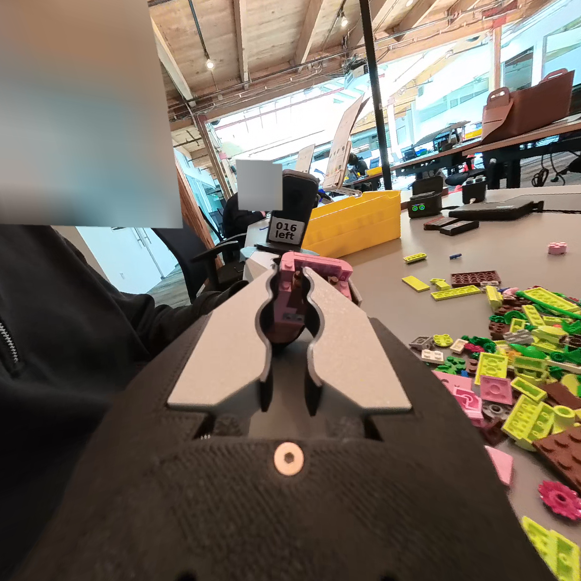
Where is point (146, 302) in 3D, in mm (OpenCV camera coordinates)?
(-239, 19, 406)

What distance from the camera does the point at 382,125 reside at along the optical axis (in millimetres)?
1490

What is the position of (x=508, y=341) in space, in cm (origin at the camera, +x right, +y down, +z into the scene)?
(17.2, 4.0, 19.2)

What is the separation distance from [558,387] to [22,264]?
437mm

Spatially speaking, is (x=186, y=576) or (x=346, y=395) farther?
(x=346, y=395)

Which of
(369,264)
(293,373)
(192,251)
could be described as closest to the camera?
(293,373)

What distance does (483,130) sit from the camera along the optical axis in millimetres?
1879

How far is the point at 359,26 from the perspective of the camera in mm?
4682

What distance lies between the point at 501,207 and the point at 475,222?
0.199ft

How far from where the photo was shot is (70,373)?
0.217 meters

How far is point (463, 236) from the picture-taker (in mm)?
455

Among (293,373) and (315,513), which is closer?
(315,513)

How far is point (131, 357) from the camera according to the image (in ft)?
0.979

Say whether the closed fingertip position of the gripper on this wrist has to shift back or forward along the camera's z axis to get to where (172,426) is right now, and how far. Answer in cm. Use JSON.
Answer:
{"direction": "back", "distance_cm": 9.4}

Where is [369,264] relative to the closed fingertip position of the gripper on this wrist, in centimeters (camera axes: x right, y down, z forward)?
(15.1, -3.6, 31.8)

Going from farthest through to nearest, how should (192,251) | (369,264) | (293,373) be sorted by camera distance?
(192,251), (369,264), (293,373)

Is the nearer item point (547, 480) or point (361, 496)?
point (361, 496)

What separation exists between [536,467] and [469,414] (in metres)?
0.034

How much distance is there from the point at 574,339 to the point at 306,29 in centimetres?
608.3

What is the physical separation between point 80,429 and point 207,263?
40.62 inches

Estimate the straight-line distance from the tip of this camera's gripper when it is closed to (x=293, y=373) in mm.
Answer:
144

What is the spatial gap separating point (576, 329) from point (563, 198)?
0.493 m

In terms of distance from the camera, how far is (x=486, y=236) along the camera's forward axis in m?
0.420

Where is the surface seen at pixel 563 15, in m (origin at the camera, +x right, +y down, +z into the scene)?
(4.981, -5.014, 4.440)

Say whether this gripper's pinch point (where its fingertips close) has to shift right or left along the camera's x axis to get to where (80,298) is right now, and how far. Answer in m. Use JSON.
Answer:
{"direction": "left", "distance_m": 0.235}

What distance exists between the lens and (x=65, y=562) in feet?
0.125

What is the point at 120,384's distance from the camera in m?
0.256
